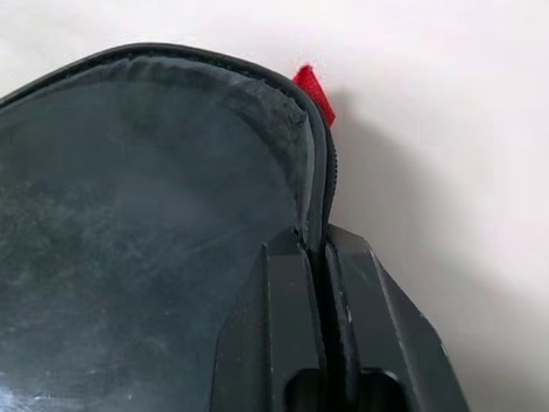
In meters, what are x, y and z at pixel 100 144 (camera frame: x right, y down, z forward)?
(-0.057, -0.020, 0.149)

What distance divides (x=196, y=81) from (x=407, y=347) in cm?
10.9

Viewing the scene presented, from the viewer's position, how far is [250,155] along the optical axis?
0.408 ft

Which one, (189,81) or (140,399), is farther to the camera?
(189,81)

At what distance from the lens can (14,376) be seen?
0.113 meters

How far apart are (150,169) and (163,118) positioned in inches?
0.74

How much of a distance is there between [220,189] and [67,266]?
49mm

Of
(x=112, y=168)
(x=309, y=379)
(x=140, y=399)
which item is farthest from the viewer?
(x=112, y=168)

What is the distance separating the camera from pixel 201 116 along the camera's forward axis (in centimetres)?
13.9

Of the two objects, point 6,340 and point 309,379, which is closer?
point 309,379

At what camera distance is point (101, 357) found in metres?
0.109

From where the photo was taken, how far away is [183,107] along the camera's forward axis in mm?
143

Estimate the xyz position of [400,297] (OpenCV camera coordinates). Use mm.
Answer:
(20, 14, 72)

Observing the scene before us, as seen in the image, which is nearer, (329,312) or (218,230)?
(329,312)

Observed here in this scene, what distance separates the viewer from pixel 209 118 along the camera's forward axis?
0.137 metres

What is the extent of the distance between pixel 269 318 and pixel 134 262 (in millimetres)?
66

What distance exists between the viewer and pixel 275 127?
12.0cm

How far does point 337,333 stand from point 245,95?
0.083 metres

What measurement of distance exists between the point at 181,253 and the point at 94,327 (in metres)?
0.028

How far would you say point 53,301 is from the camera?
0.123 meters

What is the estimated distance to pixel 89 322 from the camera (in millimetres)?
116

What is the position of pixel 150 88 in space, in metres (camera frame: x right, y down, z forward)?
(-0.042, -0.040, 0.153)

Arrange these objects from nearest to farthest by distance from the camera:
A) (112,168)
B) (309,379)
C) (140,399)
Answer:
(309,379) < (140,399) < (112,168)
